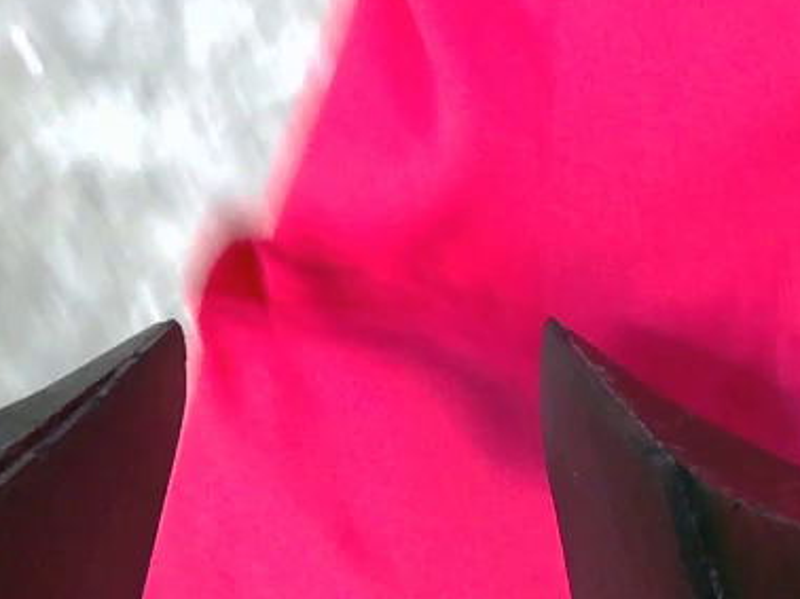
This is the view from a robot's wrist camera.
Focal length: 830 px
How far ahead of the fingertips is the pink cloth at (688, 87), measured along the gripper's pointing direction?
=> 40 mm
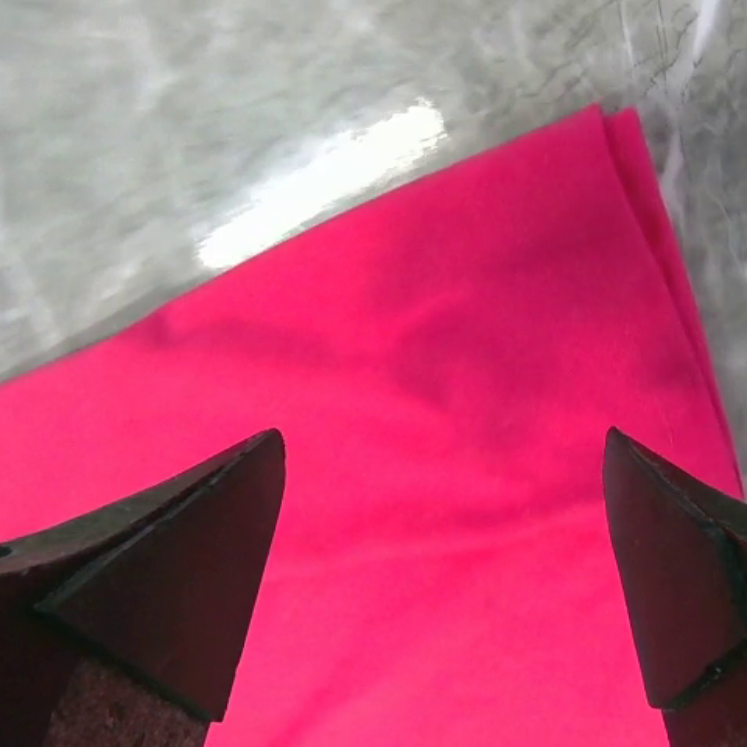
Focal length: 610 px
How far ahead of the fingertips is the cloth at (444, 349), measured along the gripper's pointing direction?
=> 41 mm
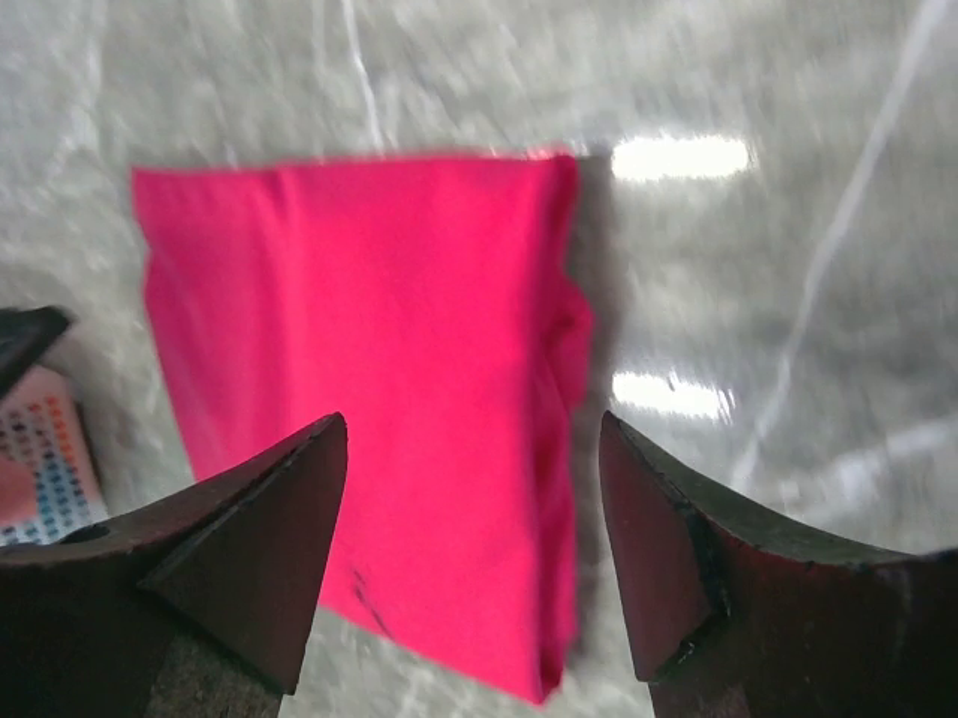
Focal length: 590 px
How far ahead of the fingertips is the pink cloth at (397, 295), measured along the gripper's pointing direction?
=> 74 mm
